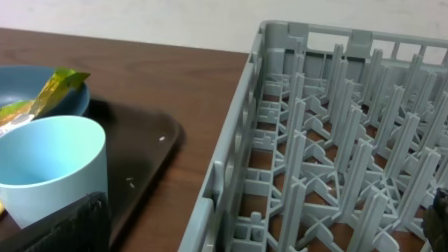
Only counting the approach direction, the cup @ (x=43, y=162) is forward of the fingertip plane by 5.5 in.
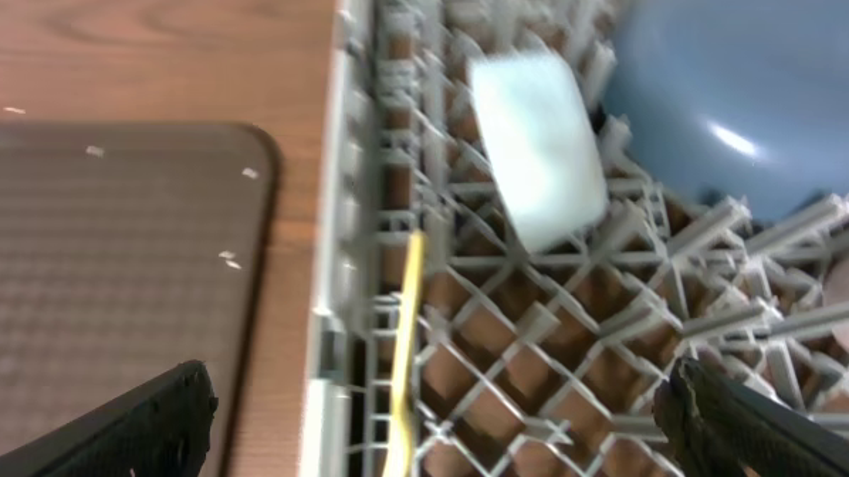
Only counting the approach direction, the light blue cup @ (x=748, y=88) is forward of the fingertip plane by 7.5 in.
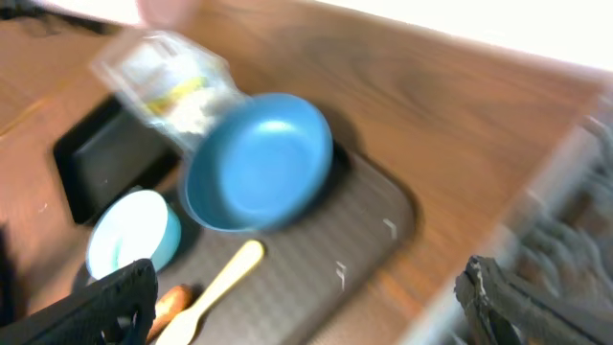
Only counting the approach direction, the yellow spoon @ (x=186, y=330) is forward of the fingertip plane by 6.7 in.
